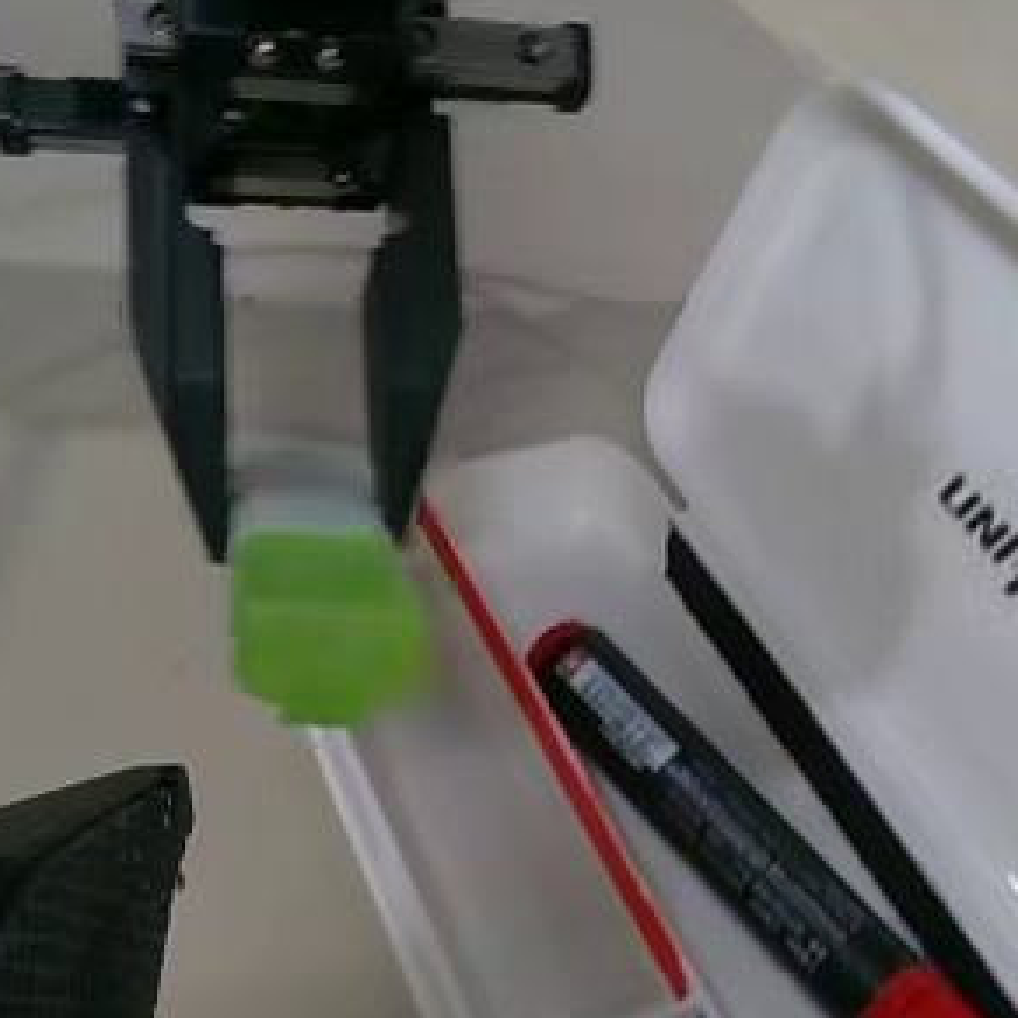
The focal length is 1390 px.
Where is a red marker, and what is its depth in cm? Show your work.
Pixel: (900, 1009)
Edge pixels: (759, 932), (823, 868)
Span in the image = √((823 - 759)² + (932 - 868)²) = 91 px
Actual span ≈ 1.5 cm
Distance = focal length × actual span / span in the image = 1390 × 1.5 / 91 = 22.9 cm
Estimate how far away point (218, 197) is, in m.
0.23
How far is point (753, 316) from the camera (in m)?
0.28
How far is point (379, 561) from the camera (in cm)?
18.0
